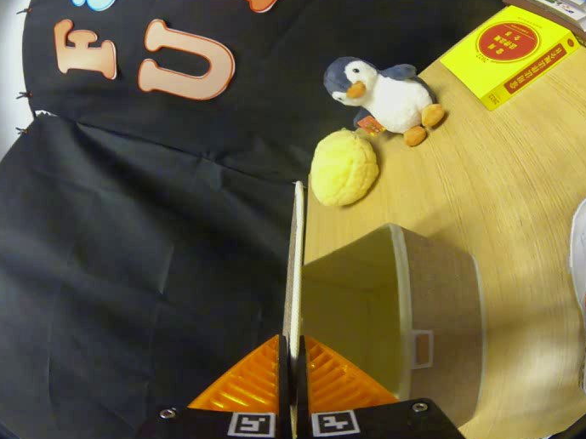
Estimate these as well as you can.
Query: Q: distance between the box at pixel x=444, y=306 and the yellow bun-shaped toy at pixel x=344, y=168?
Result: around 36.4 cm
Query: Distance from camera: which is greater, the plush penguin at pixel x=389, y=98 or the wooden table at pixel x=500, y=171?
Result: the plush penguin
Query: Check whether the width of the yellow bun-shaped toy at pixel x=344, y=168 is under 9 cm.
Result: no
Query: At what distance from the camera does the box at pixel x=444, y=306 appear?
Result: around 22.5 cm
